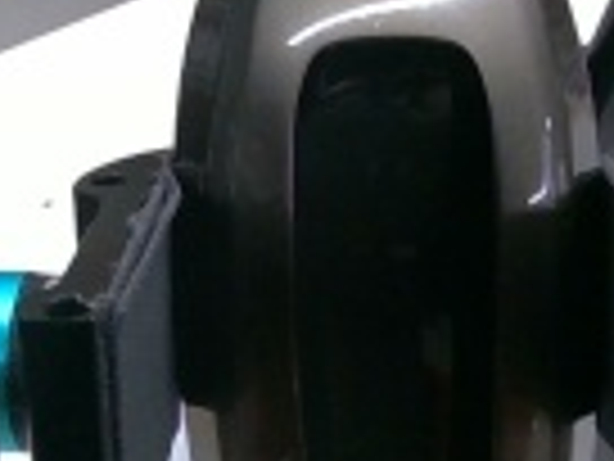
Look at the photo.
Operator: How much more remote from the camera is the point at [69, 128] than the point at [575, 178]? Use centimeters.
Robot: 23.8
Operator: What's the depth of the glossy dark brown oblong case at [372, 323] in this frame? Use centimeters.
Robot: 8.5
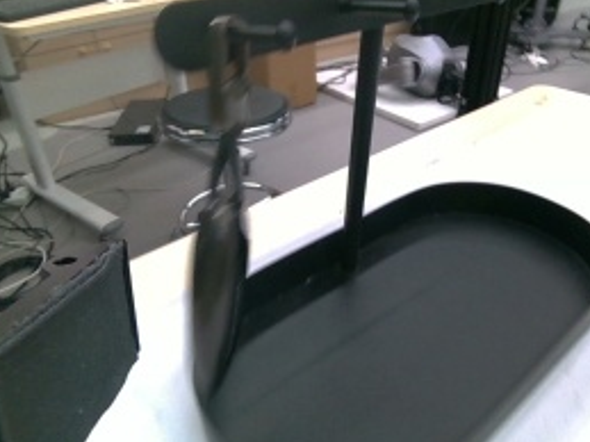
Operator: What's the depth of the point at [406, 276] in this frame? Use centimeters.
Robot: 34.2
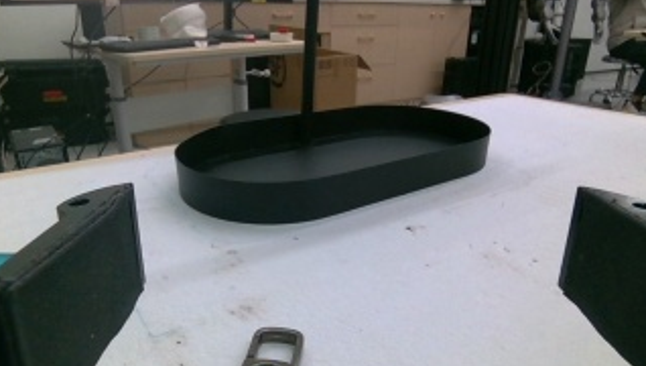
Operator: What's the depth of the point at [547, 7] in this frame? Use centimeters.
Robot: 343.9
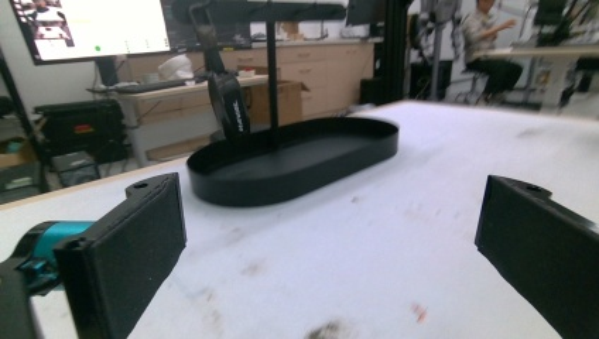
Operator: What's the depth of the tray at [297, 158] in this frame? Use centimeters.
Robot: 41.2
